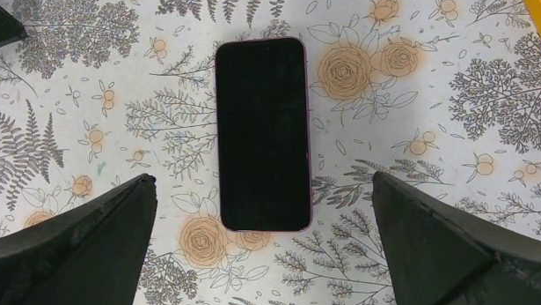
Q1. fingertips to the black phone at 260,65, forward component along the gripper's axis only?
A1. about 146 mm

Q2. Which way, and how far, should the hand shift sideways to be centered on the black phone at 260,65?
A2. left: 3 mm

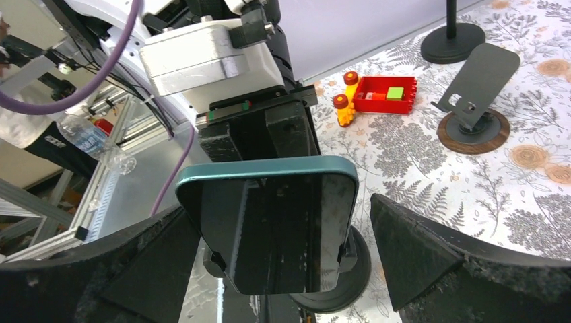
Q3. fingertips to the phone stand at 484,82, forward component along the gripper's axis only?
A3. about 238 mm

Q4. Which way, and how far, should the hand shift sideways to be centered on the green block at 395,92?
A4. right: 191 mm

